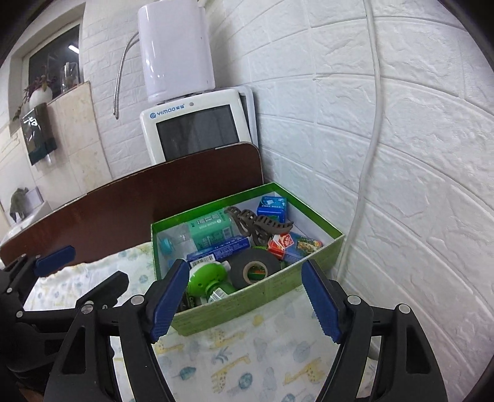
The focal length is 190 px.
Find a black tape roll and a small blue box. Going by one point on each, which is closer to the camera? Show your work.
Black tape roll: pixel (249, 258), depth ~ 28.0 cm
Small blue box: pixel (273, 207), depth ~ 35.7 cm
Compare the depths: 28.0 < 35.7
Closer: black tape roll
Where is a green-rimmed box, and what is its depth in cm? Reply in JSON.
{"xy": [203, 317], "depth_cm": 21.2}
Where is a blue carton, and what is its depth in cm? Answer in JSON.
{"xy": [220, 251], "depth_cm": 29.9}
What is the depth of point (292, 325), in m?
0.22
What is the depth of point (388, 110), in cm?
13.0
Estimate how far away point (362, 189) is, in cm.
20.6
